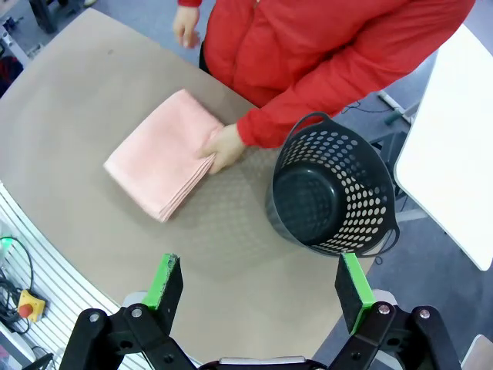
How much is the width of the towel?

My estimate is 26.2 centimetres.

Depth reading at the towel?

That's 58.9 centimetres.

